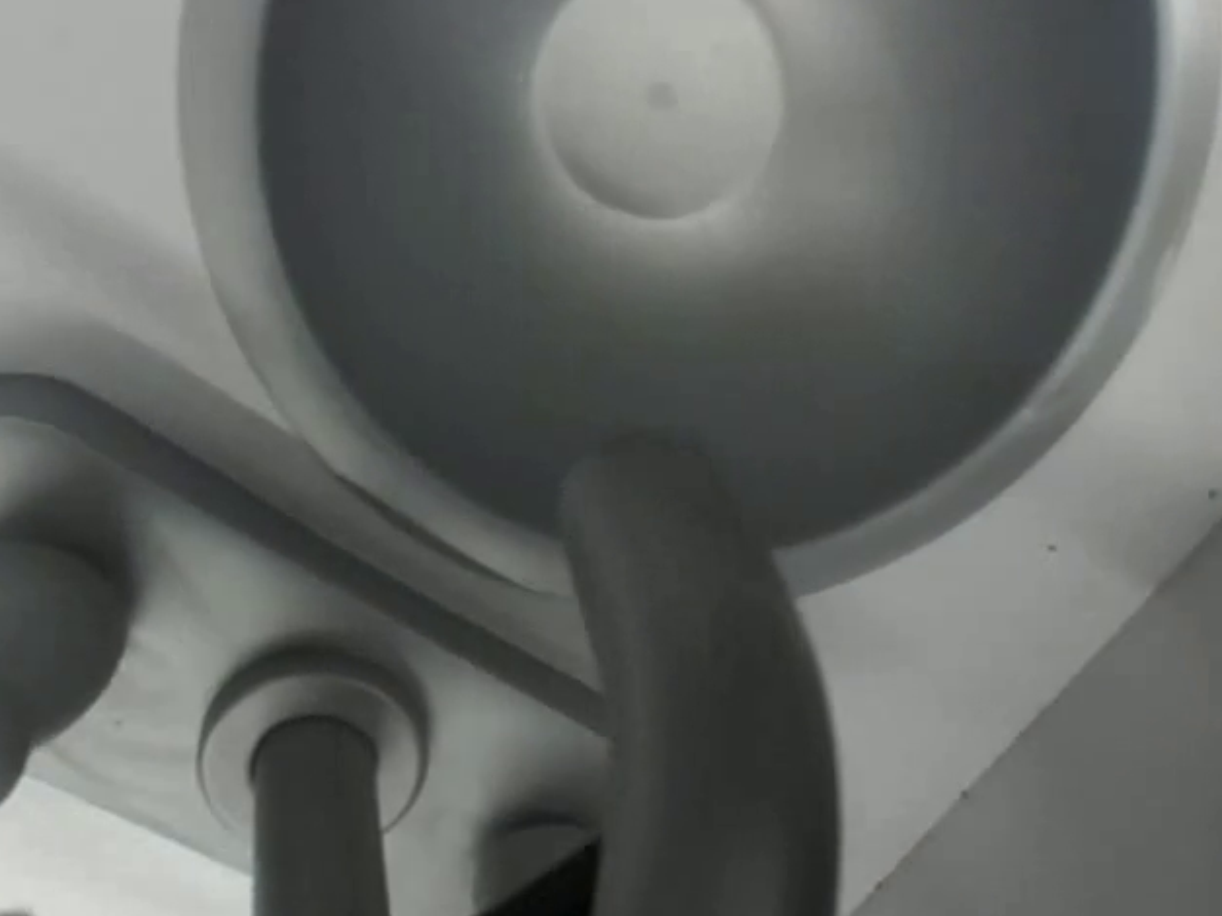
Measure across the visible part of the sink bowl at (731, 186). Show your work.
Physical size: about 15.9 cm
Edges: (205, 258), (1166, 258)
Size in pixels = 1166 - 205 = 961 px
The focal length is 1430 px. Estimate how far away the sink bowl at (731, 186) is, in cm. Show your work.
Distance from the camera = focal length * physical size / size in pixels = 1430 * 15.9 / 961 = 23.7 cm
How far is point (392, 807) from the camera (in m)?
0.254
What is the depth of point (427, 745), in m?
0.258
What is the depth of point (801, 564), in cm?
25.9
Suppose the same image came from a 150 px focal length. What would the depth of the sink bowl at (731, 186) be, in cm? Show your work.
Distance from the camera = focal length * physical size / size in pixels = 150 * 15.9 / 961 = 2.5 cm
